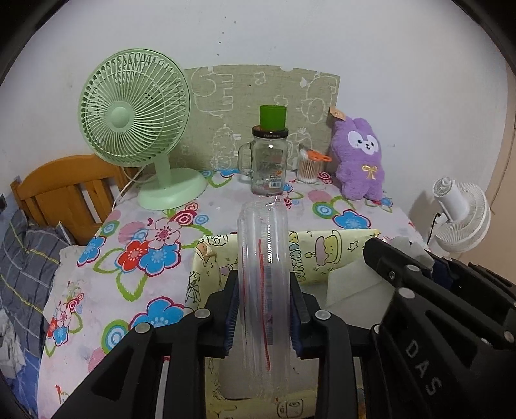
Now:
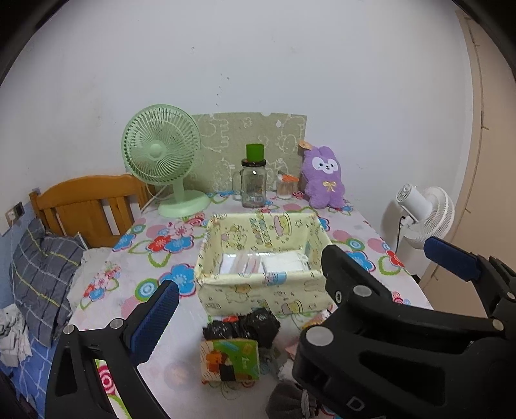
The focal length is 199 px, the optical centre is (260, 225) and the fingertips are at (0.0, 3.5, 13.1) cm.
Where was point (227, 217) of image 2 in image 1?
[229, 242]
